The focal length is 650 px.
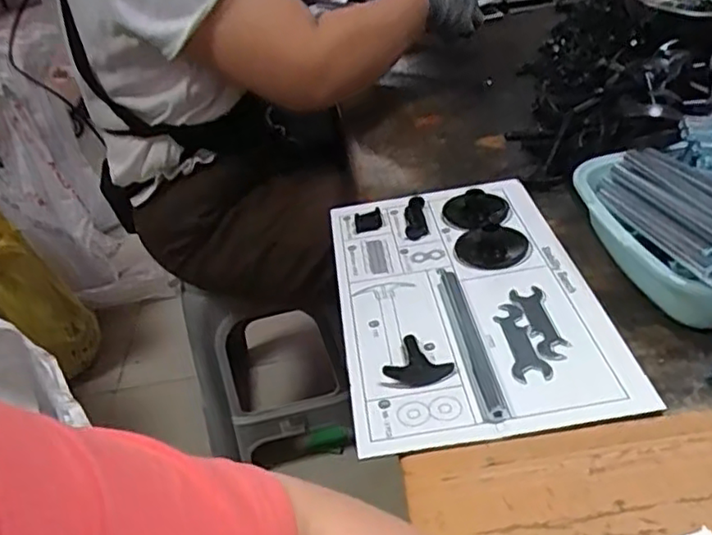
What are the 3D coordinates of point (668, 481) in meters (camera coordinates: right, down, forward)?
(0.202, 0.138, 0.420)

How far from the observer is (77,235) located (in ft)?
8.005

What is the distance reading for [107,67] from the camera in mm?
935

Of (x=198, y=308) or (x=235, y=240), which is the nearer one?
(x=235, y=240)

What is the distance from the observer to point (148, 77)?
89.3 cm

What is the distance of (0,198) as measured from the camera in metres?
1.828

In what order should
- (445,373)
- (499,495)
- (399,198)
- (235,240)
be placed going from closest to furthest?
1. (499,495)
2. (445,373)
3. (399,198)
4. (235,240)

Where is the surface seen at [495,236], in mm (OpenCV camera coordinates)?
(139, -31, 648)

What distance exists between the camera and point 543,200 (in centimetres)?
73.5

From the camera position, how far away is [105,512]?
0.692 ft

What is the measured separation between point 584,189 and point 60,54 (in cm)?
234.5

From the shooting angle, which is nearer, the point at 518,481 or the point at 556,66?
the point at 518,481

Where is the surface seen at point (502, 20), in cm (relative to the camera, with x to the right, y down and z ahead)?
(29.6, -49.8, 131.2)

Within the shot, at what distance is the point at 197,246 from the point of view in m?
0.977

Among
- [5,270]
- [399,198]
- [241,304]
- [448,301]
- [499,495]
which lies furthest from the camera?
[5,270]

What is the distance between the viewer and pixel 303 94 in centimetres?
93.7

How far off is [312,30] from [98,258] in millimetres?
1858

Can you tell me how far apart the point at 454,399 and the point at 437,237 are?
233 millimetres

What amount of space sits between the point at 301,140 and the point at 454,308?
52.0 centimetres

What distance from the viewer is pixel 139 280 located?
2106mm

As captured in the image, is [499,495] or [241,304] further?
[241,304]

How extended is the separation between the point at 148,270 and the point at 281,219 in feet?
4.316

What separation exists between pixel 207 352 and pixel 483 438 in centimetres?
85.6
